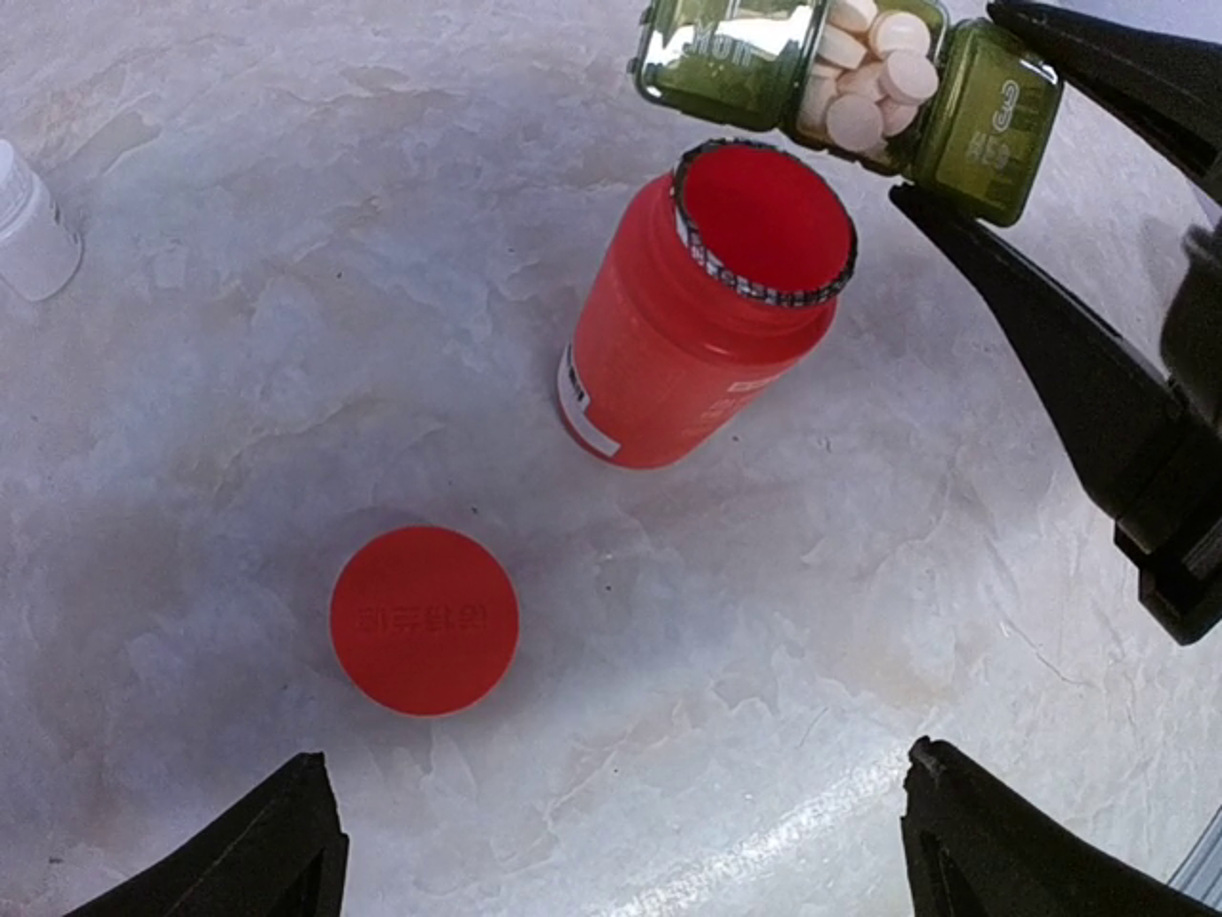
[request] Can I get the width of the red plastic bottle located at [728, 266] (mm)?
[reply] Around 49 millimeters across.
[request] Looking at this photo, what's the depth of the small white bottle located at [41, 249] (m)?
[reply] I'd say 0.161 meters.
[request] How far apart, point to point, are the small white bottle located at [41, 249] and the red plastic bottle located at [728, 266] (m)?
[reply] 0.220 meters
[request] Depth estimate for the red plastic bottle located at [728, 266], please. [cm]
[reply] I'd estimate 12.3 centimeters.
